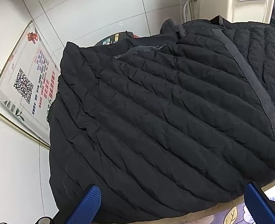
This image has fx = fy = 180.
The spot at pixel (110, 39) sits 122.0 cm from the camera.
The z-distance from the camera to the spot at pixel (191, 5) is 88.2 cm.
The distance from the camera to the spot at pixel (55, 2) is 95.7 cm.
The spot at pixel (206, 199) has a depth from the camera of 14.2 cm.
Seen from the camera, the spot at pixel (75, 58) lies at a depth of 23.2 cm.
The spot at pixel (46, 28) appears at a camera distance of 111.5 cm.
